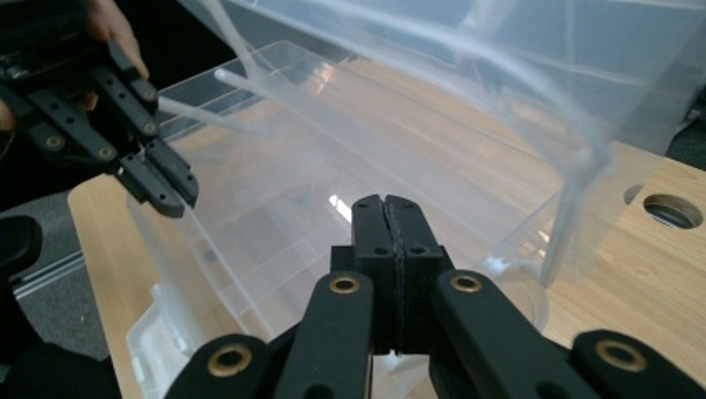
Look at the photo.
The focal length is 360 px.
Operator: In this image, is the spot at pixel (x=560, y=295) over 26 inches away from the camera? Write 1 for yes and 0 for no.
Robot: 0
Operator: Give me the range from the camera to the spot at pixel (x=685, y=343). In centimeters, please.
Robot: 28.2 centimeters
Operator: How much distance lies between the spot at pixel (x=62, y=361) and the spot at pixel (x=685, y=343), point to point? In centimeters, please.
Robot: 56.1 centimeters
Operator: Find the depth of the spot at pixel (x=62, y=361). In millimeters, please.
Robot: 363 millimeters
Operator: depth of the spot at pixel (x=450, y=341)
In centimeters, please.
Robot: 6.8 centimeters
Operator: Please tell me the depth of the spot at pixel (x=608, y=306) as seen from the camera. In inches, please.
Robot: 12.2 inches
